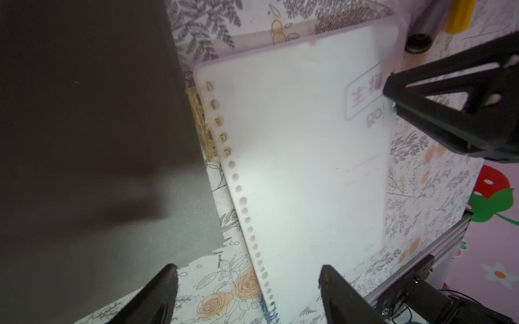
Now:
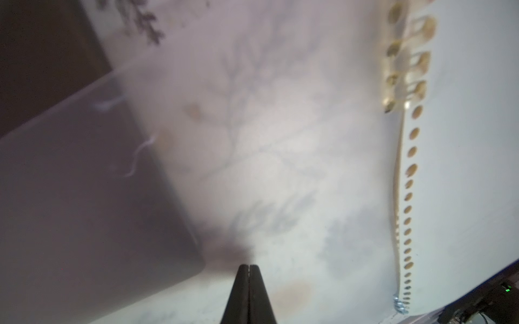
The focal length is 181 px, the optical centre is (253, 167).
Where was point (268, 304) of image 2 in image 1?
moved
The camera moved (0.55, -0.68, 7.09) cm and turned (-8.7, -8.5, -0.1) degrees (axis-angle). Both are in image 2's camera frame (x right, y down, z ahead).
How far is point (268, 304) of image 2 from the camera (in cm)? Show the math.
Match in image 1: it moved, so can't triangulate
Estimated depth ≈ 6.8 cm
